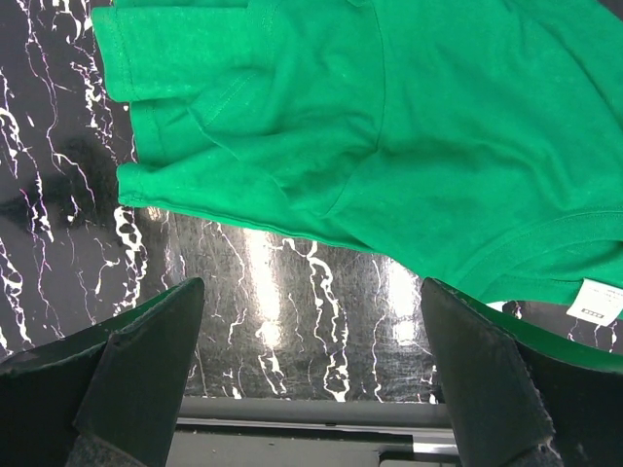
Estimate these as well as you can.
Query: The point at (114, 358) is how far from the point at (74, 59)?
A) 349 mm B) 736 mm
Result: A
Query: Depth to the point at (74, 59), please.
A) 330 mm B) 90 mm C) 172 mm
Result: A
Query: The point at (48, 348) or the point at (383, 410), which one's closer?
A) the point at (48, 348) B) the point at (383, 410)
Result: A
Query: Of the point at (102, 247) and the point at (114, 358), which one is farther from the camera?
A) the point at (114, 358) B) the point at (102, 247)
Result: B
